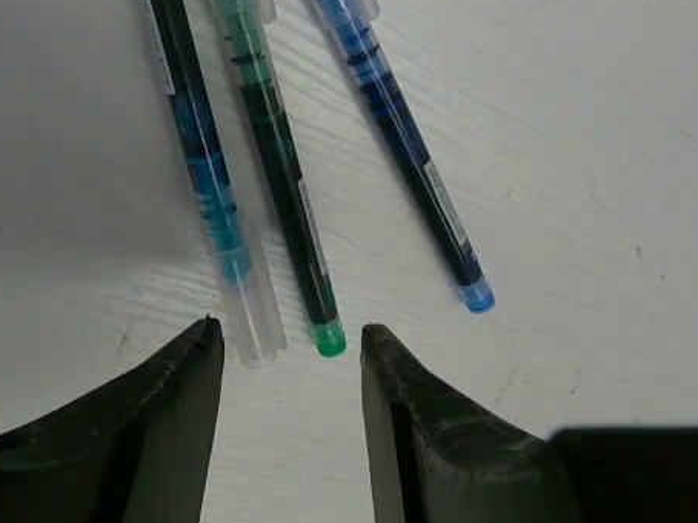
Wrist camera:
<question>What distance is the point at <13, 43> from the camera at?</question>
<answer>134mm.</answer>
<question>In this picture, how far from the camera is the point at <66, 437>?</question>
<answer>76mm.</answer>
<question>dist the point at <239, 6> to the point at <13, 43>?</question>
<answer>53mm.</answer>
<question>Estimate the camera's range to the point at <414, 25>.</question>
<answer>162mm.</answer>
<question>Tell me which of the point at <79, 116> and the point at <99, 329> sits nearer to the lens.</question>
<answer>The point at <79, 116>.</answer>
<question>Along the camera's viewing axis, how much farther is the point at <538, 166> than the point at <239, 6>?</question>
<answer>50mm.</answer>
<question>The point at <66, 437> and the point at <79, 116>: distance?</question>
<answer>94mm.</answer>
